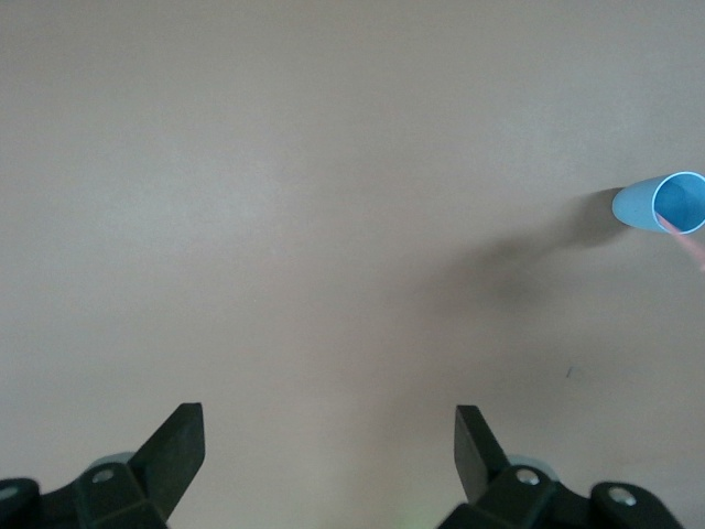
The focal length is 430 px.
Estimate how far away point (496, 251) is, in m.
0.640
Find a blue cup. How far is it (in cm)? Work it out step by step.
Position in the image: (674, 195)
Edge pixels: (658, 177), (658, 230)
Size in pixels = 230 - 177 = 53 px
Physical size ≈ 6.7 cm
Depth = focal length × physical size / size in pixels = 430 × 6.7 / 53 = 54.4 cm
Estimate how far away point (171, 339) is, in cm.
65.0
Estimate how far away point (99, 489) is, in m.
0.099
